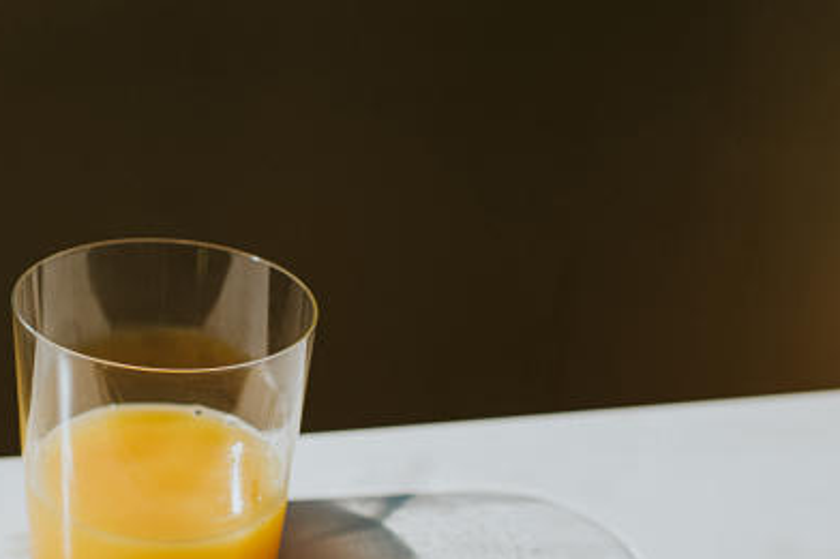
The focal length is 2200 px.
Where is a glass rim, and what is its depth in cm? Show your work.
Location: (170, 243)
Edge pixels: (11, 296), (320, 311)
Size in pixels = sqrt((320 - 11)^2 + (311 - 296)^2) = 309 px
True size ≈ 8.5 cm
Distance = focal length * true size / size in pixels = 2200 * 8.5 / 309 = 60.5 cm
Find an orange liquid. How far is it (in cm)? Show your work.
Location: (155, 517)
Edge pixels: (28, 517), (283, 517)
Size in pixels = 283 - 28 = 255 px
True size ≈ 7.2 cm
Distance = focal length * true size / size in pixels = 2200 * 7.2 / 255 = 62.1 cm
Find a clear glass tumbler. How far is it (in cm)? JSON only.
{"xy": [159, 427], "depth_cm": 62.5}
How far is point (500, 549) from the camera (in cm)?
68.1
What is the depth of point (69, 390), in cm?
61.1
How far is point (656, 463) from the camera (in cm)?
72.9
